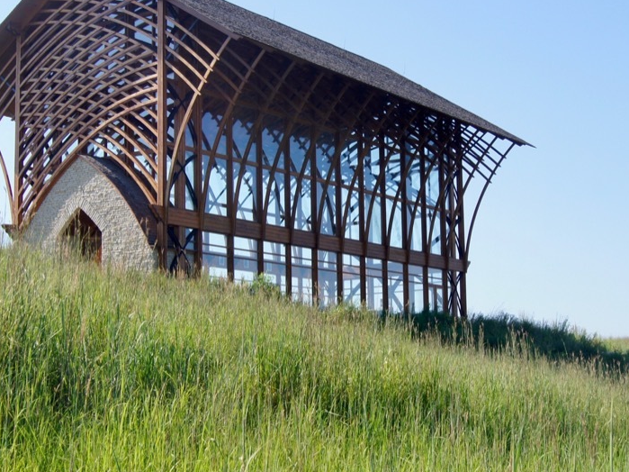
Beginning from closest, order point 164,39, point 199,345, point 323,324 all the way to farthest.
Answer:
1. point 199,345
2. point 323,324
3. point 164,39

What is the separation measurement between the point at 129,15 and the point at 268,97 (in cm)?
318

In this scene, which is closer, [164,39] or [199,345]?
[199,345]

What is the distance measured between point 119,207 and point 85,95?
283 cm

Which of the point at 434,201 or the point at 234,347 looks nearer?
the point at 234,347

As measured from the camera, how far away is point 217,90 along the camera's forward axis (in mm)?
16604

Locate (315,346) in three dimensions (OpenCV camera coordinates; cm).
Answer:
(1, 92, 712)

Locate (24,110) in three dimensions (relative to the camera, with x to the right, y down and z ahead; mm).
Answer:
(-6249, -2712, 18736)

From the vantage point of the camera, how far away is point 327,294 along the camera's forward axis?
61.6ft

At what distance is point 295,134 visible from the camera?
60.4 feet

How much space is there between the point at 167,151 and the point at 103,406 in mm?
11396

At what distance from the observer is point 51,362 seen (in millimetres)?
5456

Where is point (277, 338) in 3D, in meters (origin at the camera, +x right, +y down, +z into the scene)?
(-0.30, 0.85, 7.13)

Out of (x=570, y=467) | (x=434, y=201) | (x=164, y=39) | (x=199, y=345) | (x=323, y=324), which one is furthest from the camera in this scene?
(x=434, y=201)

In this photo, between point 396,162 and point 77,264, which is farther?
point 396,162

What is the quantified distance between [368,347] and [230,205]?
9.16 m

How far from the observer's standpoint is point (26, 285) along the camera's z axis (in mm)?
6421

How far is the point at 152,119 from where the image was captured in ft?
53.5

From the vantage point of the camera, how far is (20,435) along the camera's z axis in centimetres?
436

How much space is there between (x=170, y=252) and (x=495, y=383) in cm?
894

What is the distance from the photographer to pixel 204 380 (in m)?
5.90

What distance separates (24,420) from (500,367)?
18.1 ft

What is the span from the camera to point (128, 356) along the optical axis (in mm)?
5770
